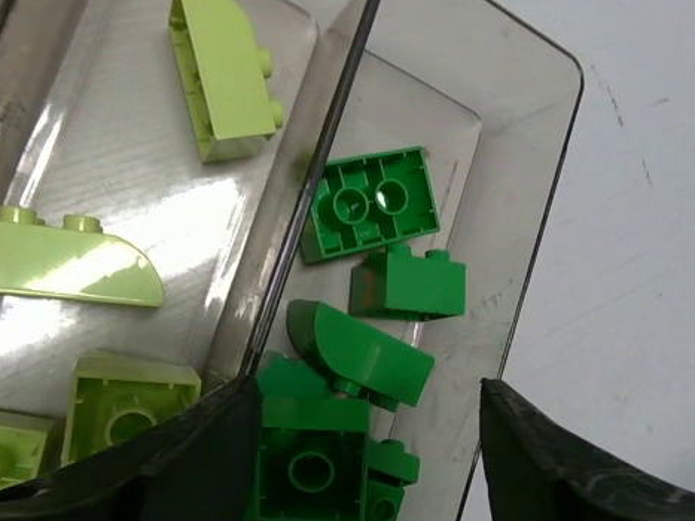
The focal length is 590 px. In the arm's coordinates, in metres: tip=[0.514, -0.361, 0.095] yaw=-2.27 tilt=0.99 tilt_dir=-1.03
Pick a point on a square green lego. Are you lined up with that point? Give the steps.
Square green lego: at (313, 447)
Going straight down, the gripper lands at: (301, 379)
Gap right in the picture ≈ -0.002 m
Gap up in the picture ≈ -0.020 m
Picture right, in the arm's axes = (cos(yaw), sin(yaw)) = (cos(-2.27), sin(-2.27)) = (-0.644, -0.765)
Picture up, in the arm's axes = (-sin(yaw), cos(yaw)) = (0.765, -0.644)
Move = gap right × picture right + gap up × picture up = -0.002 × (-0.644, -0.765) + (-0.020) × (0.765, -0.644) = (-0.014, 0.014) m
Goal = tip + move = (0.514, -0.361) + (-0.014, 0.014) = (0.500, -0.347) m
Length of the move = √((-0.014)² + 0.014²) = 0.01980 m
Lined up (within 0.02 m)? 0.01980 < 0.02, so yes
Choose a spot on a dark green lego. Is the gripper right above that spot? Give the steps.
Dark green lego: at (375, 197)
Going straight down, the gripper lands at: (301, 379)
Gap right in the picture ≈ 0.025 m
Gap up in the picture ≈ 0.064 m
Picture right, in the arm's axes = (cos(yaw), sin(yaw)) = (cos(-2.27), sin(-2.27)) = (-0.644, -0.765)
Picture up, in the arm's axes = (-sin(yaw), cos(yaw)) = (0.765, -0.644)
Move = gap right × picture right + gap up × picture up = 0.025 × (-0.644, -0.765) + 0.064 × (0.765, -0.644) = (0.033, -0.060) m
Goal = tip + move = (0.514, -0.361) + (0.033, -0.060) = (0.547, -0.421) m
Length of the move = √(0.033² + (-0.060)²) = 0.068 m
Lined up (within 0.02 m)? 0.068 ≥ 0.02, so no
